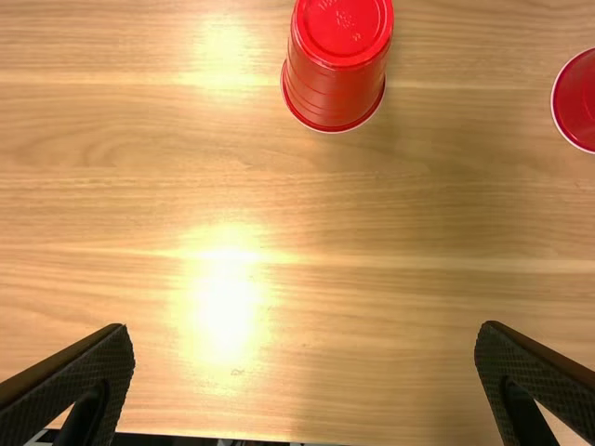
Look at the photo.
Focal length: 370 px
the point at <246, 173> depth estimate (inches):
13.4
depth offset the point at <266, 390> relative to the point at <324, 69> (inches):
4.7
depth to the point at <402, 84> (inches):
13.1
the point at <395, 288> ↔ the point at <266, 390> distance (inches):
6.2
depth reading for the point at <190, 65> (inches):
13.2
distance camera to the point at <395, 288> (inches):
13.4
the point at <196, 415> observed depth (inches):
13.8
3D distance between the point at <190, 65> and the point at <402, 84> (inches):
7.7
